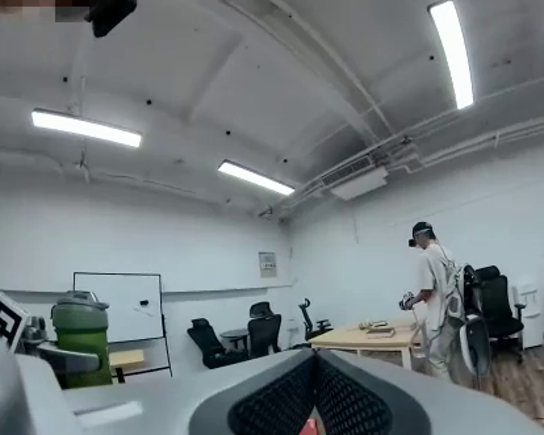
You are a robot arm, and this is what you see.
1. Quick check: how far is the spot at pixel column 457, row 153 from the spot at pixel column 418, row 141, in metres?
about 0.787 m
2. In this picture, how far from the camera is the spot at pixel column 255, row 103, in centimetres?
about 246.4 cm
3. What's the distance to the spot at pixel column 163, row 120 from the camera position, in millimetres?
about 2452 mm
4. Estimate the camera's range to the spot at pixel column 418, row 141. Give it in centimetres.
about 268.6 cm
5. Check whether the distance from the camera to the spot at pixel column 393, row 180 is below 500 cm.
yep
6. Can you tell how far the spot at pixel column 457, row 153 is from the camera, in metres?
about 1.996 m
